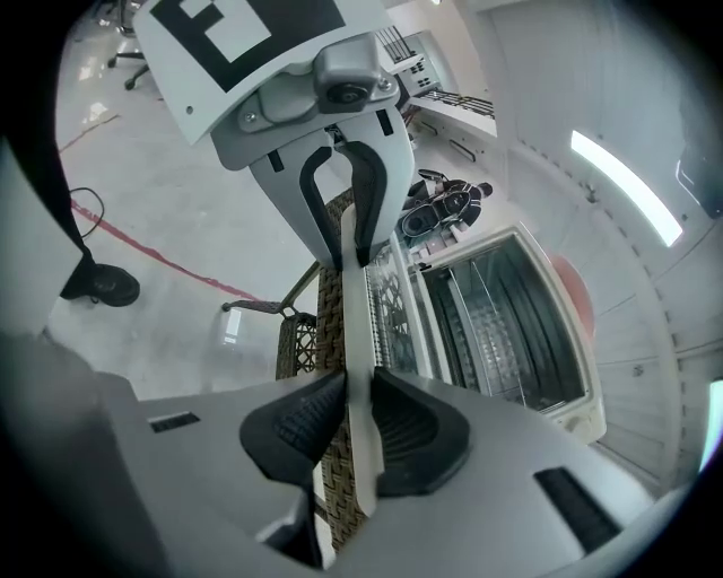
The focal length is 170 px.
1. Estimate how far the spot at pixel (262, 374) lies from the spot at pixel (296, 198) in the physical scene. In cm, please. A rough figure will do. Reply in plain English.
I get 72 centimeters.
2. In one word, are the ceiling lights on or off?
On
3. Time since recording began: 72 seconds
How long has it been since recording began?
It has been 72 seconds since recording began.
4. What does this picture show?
A fisheye view from a robot's wrist shows two grippers at a long, pale, flat object, with a toaster oven, a woven brown basket and a pale floor with a red line around them.
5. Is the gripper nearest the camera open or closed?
Closed on a pale object
